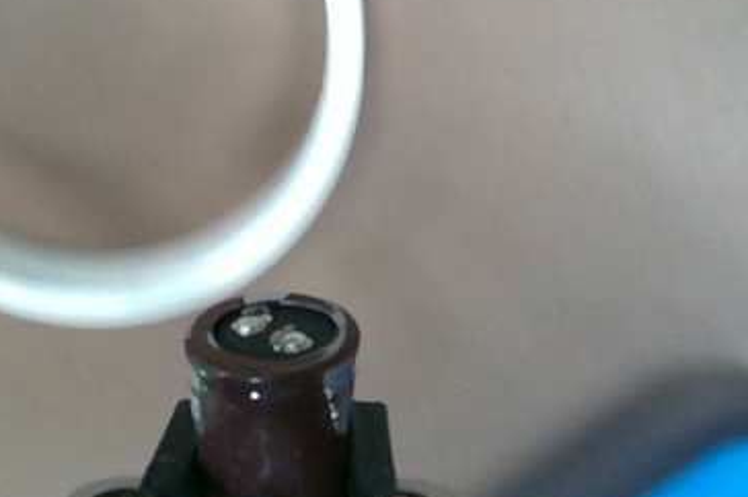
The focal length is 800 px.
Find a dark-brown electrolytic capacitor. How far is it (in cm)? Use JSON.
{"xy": [270, 356], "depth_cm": 13.2}
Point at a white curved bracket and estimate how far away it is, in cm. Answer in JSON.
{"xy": [9, 274], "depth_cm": 24.0}
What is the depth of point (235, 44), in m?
0.230
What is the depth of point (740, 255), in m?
0.245
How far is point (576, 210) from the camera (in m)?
0.242
